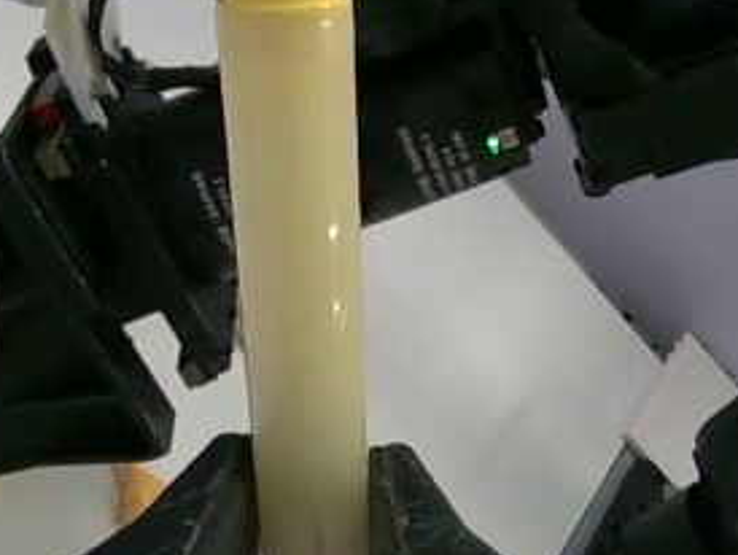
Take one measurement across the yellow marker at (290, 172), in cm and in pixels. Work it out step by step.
True size: about 1.4 cm
Opposite edges: (230, 175), (356, 169)
Apparent size = sqrt((356 - 230)^2 + (175 - 169)^2) = 126 px
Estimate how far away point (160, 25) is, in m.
0.610
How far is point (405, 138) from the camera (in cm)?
28.3
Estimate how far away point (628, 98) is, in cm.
26.1
